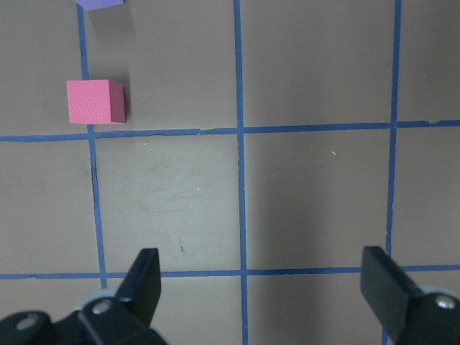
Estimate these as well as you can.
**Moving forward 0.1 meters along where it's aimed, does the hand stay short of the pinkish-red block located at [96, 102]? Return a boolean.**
True

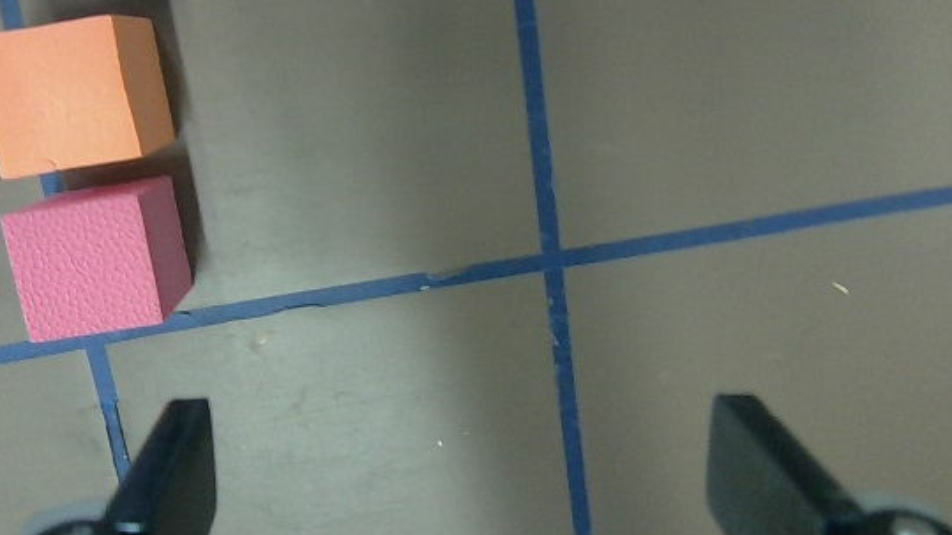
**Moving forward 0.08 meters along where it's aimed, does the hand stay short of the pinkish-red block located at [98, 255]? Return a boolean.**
True

